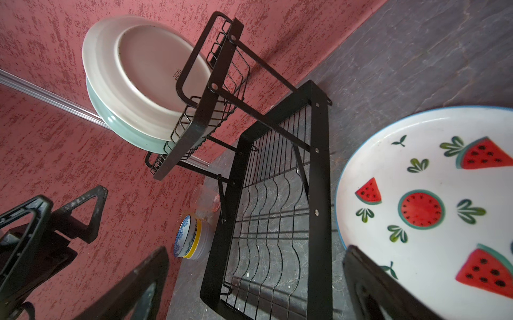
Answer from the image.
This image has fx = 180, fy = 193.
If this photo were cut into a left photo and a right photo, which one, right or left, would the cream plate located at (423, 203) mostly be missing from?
left
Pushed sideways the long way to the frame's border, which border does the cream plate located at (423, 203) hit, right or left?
left
